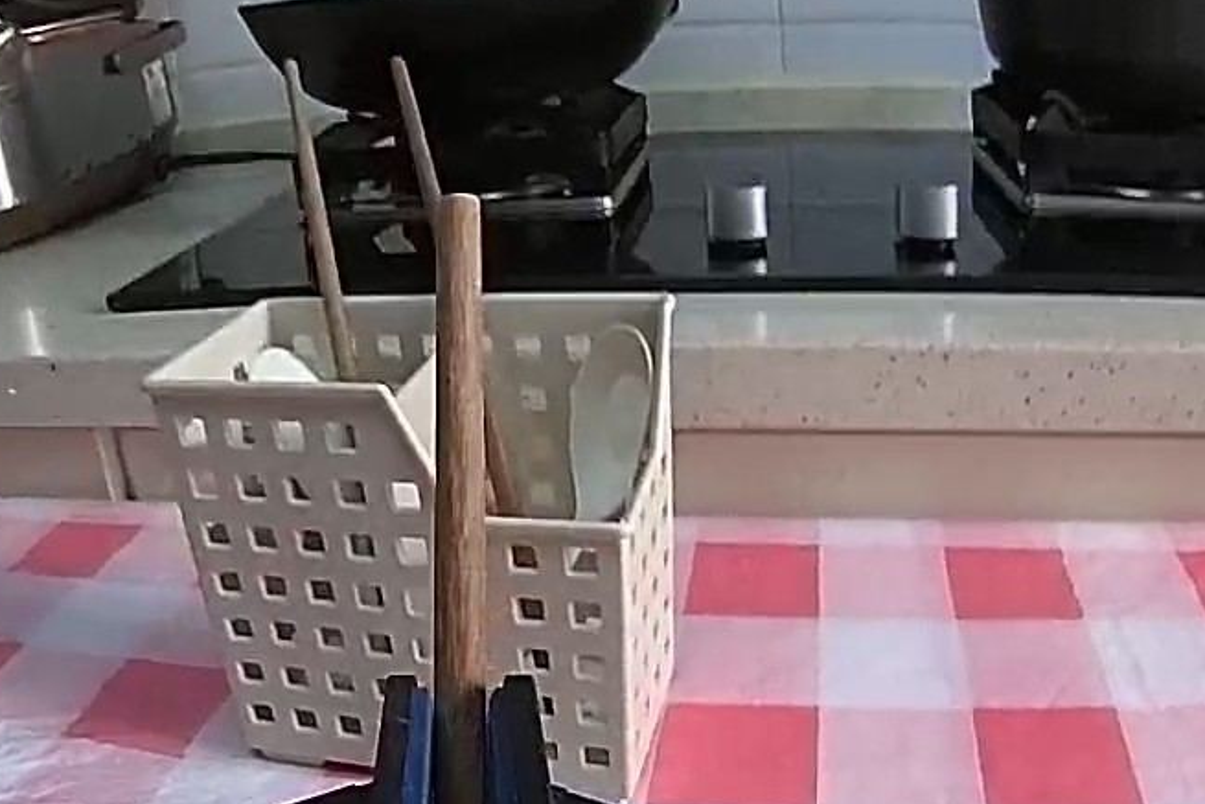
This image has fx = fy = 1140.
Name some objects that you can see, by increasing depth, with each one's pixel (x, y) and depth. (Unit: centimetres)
white plastic utensil basket: [308, 508]; 34.1 cm
white spoon: [611, 402]; 37.0 cm

